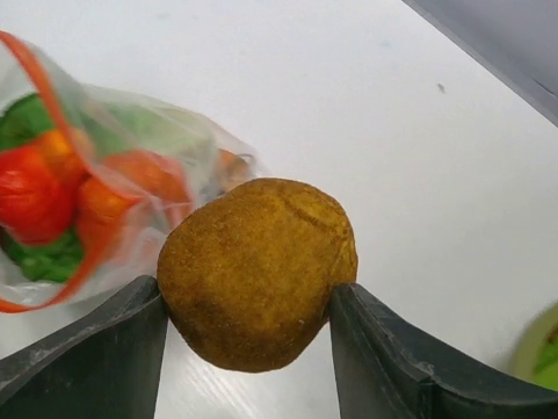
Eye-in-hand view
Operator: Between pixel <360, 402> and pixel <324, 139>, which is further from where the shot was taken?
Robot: Pixel <324, 139>.
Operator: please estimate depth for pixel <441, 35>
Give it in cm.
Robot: 62.4 cm.
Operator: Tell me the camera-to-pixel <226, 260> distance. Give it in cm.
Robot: 12.6 cm.
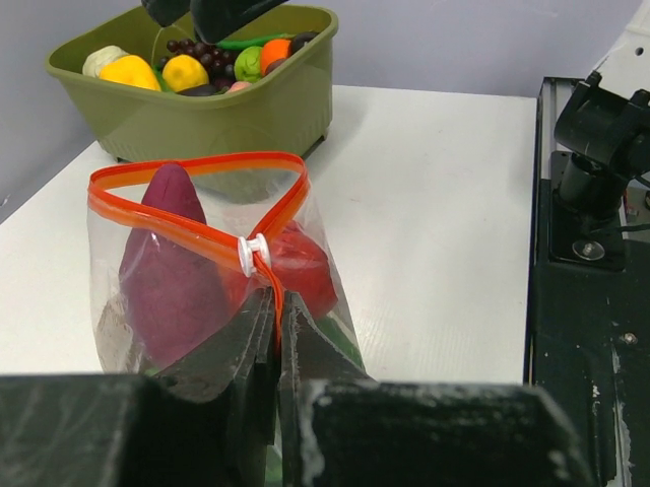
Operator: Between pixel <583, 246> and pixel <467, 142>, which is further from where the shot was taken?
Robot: Pixel <467, 142>.
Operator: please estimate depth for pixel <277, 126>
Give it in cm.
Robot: 53.1 cm.
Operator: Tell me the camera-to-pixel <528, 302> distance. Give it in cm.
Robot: 45.9 cm.
